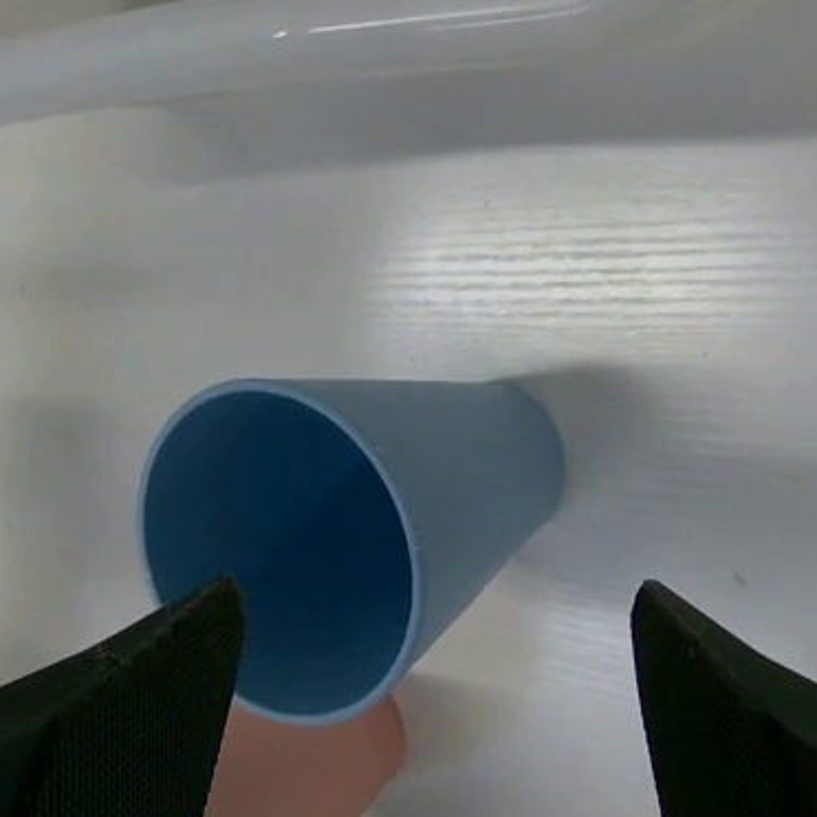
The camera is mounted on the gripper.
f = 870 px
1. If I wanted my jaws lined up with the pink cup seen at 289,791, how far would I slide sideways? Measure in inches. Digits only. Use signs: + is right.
-2.2
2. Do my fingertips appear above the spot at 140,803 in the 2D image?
yes
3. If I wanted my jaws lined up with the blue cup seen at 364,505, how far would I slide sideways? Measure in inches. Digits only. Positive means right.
-1.1
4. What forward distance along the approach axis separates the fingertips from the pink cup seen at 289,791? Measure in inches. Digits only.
1.1
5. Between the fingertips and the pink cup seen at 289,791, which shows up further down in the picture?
the pink cup seen at 289,791
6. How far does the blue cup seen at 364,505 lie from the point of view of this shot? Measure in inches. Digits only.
11.2
